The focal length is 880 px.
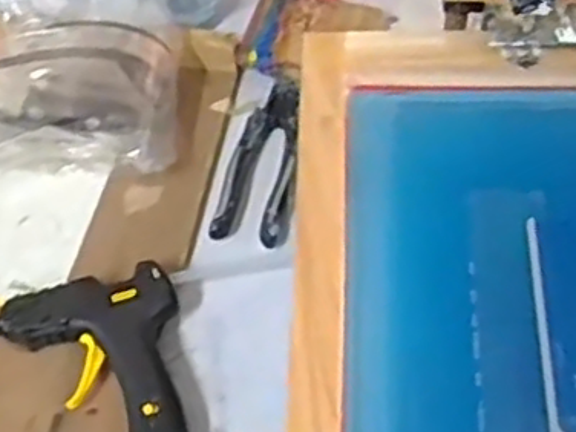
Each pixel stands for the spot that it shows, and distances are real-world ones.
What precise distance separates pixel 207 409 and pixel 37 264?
168mm

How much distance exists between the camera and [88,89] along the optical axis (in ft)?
2.264

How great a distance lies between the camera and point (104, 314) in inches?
23.78

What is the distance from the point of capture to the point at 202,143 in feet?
2.337

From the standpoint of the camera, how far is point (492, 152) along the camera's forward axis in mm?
564

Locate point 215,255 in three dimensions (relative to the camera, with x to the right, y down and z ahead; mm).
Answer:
(-54, 28, 660)

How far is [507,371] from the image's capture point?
503 millimetres

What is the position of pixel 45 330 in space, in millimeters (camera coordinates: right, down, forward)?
(-161, 75, 600)

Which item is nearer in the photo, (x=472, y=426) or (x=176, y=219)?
(x=472, y=426)

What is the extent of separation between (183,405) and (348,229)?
17.1 cm

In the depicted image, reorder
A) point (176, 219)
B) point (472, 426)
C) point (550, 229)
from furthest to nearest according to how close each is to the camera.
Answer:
point (176, 219) > point (550, 229) > point (472, 426)

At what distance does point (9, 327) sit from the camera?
0.599 m

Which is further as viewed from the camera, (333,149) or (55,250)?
(55,250)

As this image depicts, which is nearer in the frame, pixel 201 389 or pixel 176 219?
pixel 201 389

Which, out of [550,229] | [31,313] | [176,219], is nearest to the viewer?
[550,229]

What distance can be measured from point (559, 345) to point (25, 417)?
0.342m

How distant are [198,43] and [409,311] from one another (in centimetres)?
32.6

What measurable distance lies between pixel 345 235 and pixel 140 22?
300 millimetres

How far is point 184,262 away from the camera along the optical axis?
653mm

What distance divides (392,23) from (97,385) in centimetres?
41.1

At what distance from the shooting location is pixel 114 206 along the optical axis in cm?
68.0

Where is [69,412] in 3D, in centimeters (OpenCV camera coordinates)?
(-14.2, 12.7, 59.2)

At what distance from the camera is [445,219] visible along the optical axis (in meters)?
0.545
